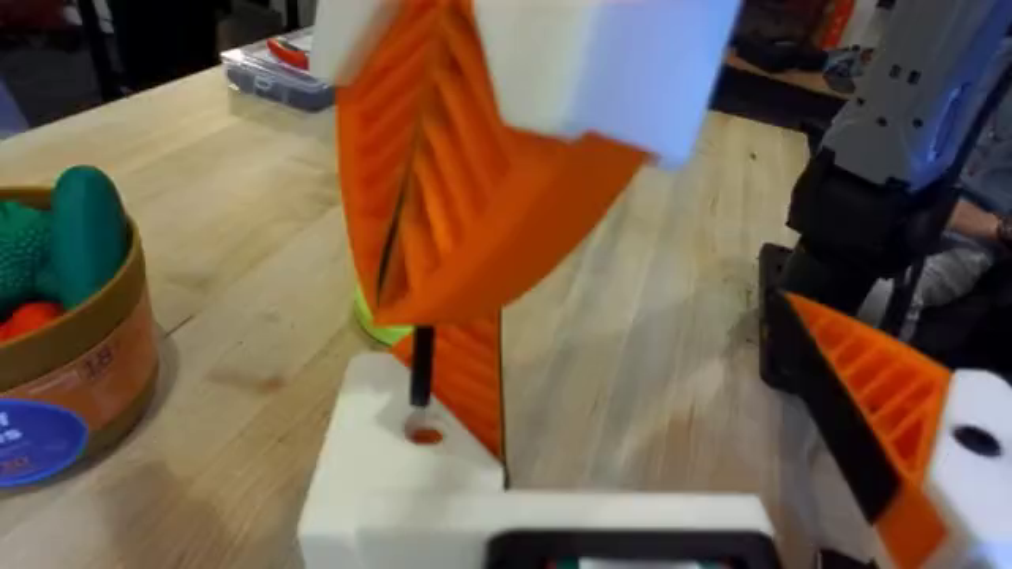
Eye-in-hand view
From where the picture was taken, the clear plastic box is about 67.3cm away.
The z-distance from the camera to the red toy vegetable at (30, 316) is 28.1cm.
